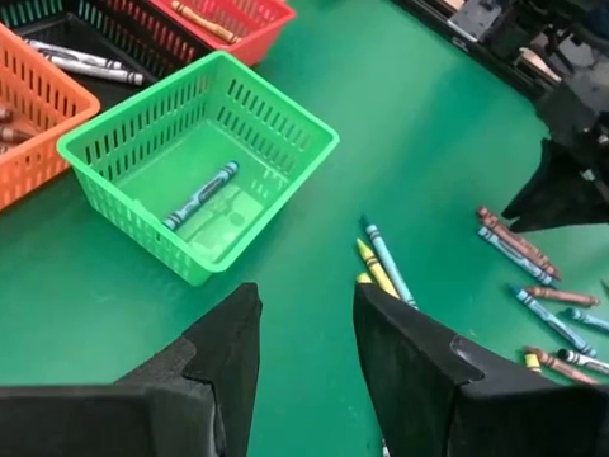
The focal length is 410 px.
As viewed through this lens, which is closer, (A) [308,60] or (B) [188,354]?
(B) [188,354]

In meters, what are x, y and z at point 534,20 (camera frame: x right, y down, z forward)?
(0.302, -0.274, 0.569)

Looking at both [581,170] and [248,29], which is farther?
[248,29]

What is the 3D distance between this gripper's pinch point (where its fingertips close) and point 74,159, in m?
0.163

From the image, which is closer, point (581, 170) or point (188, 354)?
point (188, 354)

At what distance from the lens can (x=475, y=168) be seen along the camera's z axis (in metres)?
0.454

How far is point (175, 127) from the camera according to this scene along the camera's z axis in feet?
0.973

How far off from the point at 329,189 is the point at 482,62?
1.298ft

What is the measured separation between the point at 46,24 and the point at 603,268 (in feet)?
1.867

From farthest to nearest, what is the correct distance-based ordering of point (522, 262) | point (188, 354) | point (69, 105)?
point (522, 262) > point (69, 105) > point (188, 354)

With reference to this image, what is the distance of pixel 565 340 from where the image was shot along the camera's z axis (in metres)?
0.367

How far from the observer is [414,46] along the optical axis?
55.5 cm

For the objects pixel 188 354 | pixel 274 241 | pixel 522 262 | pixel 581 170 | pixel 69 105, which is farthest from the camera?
pixel 522 262

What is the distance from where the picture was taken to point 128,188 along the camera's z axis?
0.887 feet

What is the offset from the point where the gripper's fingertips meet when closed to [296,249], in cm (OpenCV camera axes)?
(-0.7, -0.4, 19.5)

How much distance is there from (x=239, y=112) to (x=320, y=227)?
11.1 cm

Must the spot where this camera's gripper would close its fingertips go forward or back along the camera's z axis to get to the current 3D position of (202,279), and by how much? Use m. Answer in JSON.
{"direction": "forward", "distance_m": 0.127}

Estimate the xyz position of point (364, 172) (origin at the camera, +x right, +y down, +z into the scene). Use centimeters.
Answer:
(5.4, -5.1, 38.2)

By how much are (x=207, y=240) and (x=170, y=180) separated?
0.053 metres

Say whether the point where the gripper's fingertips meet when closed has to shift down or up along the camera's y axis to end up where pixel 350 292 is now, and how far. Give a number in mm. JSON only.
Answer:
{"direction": "down", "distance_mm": 27}

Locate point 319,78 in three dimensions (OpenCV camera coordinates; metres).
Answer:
(0.014, -0.157, 0.433)

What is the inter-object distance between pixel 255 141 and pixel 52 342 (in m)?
0.202

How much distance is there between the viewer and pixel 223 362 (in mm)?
65

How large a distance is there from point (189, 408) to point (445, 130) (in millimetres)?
476

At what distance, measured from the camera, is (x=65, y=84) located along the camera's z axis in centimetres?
22.9

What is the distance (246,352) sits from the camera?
0.266 feet

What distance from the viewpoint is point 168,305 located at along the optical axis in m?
0.243
